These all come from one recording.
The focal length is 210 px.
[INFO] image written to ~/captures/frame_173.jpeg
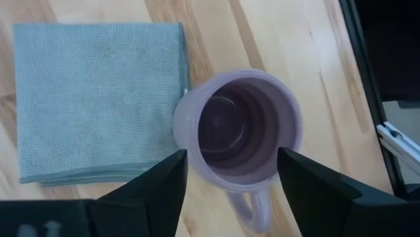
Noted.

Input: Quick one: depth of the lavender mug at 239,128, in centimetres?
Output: 22.8 centimeters.
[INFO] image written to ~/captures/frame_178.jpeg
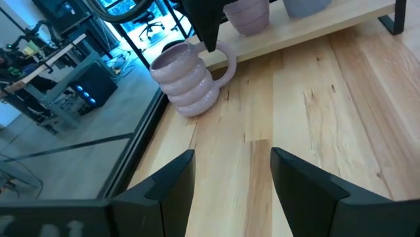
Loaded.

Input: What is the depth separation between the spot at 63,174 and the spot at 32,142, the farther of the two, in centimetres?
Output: 113.0 centimeters.
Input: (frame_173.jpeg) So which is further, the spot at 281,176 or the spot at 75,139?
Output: The spot at 75,139.
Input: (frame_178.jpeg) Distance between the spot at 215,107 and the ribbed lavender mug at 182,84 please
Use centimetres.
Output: 7.5 centimeters.
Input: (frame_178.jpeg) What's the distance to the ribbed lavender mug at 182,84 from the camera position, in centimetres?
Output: 33.2 centimeters.
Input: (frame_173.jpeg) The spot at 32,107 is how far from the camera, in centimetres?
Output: 18.8 centimeters.
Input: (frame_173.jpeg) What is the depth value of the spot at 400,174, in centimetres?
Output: 29.5 centimeters.
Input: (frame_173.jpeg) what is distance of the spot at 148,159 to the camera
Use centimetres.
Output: 21.4 centimeters.
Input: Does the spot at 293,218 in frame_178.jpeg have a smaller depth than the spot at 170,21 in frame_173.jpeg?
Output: Yes.
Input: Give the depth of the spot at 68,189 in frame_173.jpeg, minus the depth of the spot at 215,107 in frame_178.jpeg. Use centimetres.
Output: -16.4 centimeters.
